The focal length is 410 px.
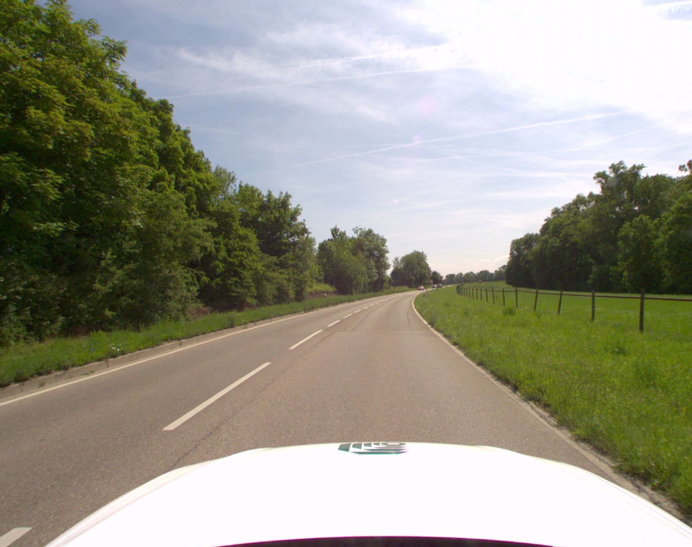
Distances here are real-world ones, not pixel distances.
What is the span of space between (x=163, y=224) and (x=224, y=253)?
8606mm

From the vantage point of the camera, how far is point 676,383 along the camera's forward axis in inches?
221

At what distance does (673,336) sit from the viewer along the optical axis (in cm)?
1032

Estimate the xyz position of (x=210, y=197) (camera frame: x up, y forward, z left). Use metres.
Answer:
(4.76, 27.06, 8.60)

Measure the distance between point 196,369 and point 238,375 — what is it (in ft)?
3.96

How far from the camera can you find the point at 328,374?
23.2ft

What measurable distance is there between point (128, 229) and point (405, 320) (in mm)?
11503

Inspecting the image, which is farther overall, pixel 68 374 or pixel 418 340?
pixel 418 340

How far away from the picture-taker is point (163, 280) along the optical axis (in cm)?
1895

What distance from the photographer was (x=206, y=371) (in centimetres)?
778

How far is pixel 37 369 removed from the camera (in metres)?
7.35

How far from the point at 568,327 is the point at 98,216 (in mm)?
15757

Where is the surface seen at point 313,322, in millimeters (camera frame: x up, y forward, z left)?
(-2130, 18267, 1423)

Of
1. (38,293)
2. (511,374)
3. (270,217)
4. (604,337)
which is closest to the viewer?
(511,374)

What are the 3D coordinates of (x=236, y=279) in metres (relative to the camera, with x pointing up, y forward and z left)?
(-0.37, 26.25, 6.82)

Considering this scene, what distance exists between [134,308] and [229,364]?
10889 millimetres

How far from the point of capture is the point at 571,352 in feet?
27.5

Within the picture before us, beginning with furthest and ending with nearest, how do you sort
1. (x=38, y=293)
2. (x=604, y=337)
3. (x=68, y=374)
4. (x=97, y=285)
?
(x=97, y=285)
(x=38, y=293)
(x=604, y=337)
(x=68, y=374)

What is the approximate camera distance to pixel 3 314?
1131 cm

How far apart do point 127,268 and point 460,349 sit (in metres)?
12.3

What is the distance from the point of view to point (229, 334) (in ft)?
46.6

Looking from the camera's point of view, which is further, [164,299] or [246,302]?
[246,302]

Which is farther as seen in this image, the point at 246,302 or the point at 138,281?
the point at 246,302
